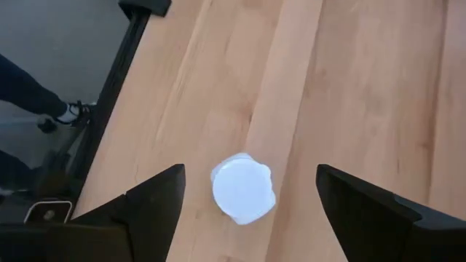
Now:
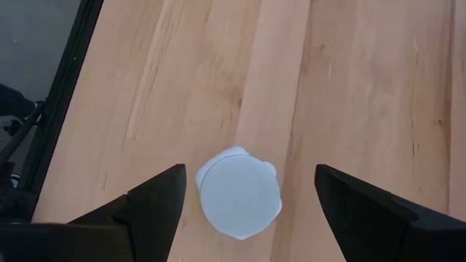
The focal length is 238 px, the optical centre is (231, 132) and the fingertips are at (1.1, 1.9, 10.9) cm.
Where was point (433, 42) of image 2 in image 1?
[422, 74]
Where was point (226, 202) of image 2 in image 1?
[233, 191]
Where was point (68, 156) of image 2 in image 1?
[108, 152]
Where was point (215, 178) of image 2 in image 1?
[226, 173]
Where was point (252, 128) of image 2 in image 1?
[259, 138]
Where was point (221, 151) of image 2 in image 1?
[231, 155]
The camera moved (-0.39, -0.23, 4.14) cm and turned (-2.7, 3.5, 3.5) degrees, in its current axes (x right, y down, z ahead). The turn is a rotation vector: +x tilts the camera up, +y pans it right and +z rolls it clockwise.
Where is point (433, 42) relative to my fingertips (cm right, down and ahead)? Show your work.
In image 1: (422, 74)
Lens distortion: small
Corrected for the turn = (422, 74) rotated by (2.7, -3.5, -3.5) degrees = (397, 54)
Shift in x = 397 − 433 = -36 px
Pixels from centre = 397 − 231 = 166 px
Depth = (focal length × move right − pixels from centre × move ahead) ÷ shift = (238 × (-0.39) − 166 × 4.14) ÷ (-36) = (-92.82 − 687.24) ÷ (-36) = -780.06 ÷ (-36) = 21.7 cm
Right of the camera ≈ 18.8 cm
Down from the camera ≈ -8.3 cm
Offset = (right, down, depth) − fingertips = (18.8, -8.3, 21.7) − (1.1, 1.9, 10.9) = (17.7, -10.2, 10.8) cm
Would the fingertips close on that exact spot? no
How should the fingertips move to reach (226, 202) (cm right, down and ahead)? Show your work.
In image 1: (233, 191)
Lens distortion: small
Corrected for the turn = (233, 191) rotated by (2.7, -3.5, -3.5) degrees = (222, 179)
Shift in y = 179 − 202 = -23 px
Pixels from centre = 179 − 132 = 47 px
Depth = (focal length × move down − pixels from centre × move ahead) ÷ shift = (238 × (-0.23) − 47 × 4.14) ÷ (-23) = (-54.74 − 194.58) ÷ (-23) = -249.32 ÷ (-23) = 10.8 cm
Right of the camera = (x − centre x) × depth ÷ focal length = (226 − 231) × 10.8 ÷ 238 = -0.2 cm
Down from the camera = (y − centre y) × depth ÷ focal length = (202 − 132) × 10.8 ÷ 238 = 3.2 cm
Offset = (right, down, depth) − fingertips = (-0.2, 3.2, 10.8) − (1.1, 1.9, 10.9) = (-1.3, 1.3, -0.1) cm
Would the fingertips close on that exact spot? maybe
